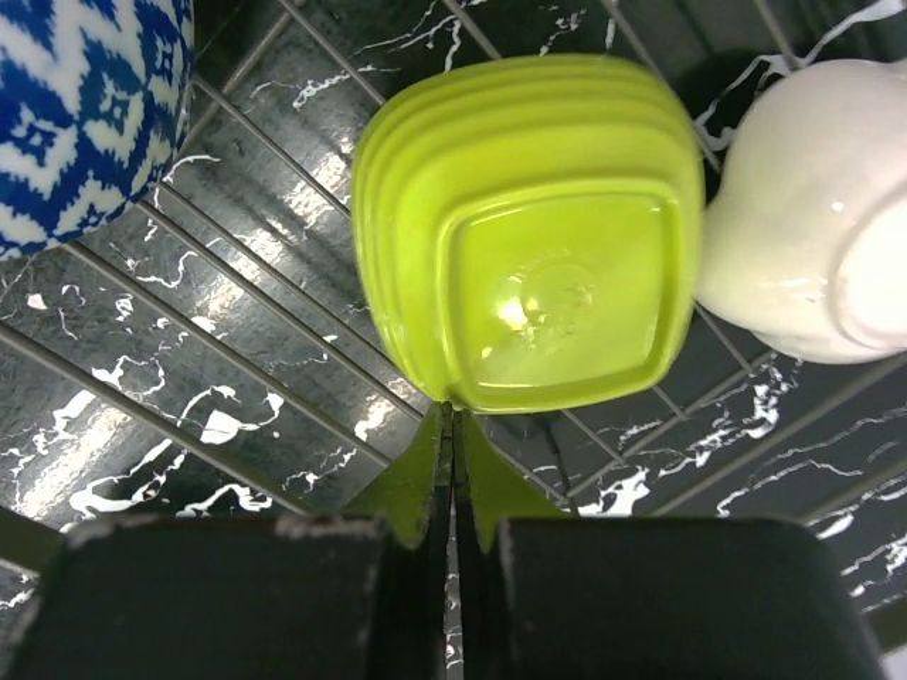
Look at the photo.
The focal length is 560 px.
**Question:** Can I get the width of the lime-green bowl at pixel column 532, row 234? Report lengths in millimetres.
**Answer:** 89 mm.

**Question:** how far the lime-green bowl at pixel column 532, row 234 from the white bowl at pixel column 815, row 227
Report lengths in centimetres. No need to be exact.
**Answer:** 8 cm.

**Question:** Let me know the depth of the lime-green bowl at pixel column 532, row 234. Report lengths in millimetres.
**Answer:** 130 mm.

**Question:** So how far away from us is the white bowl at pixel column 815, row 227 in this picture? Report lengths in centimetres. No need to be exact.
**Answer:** 14 cm.

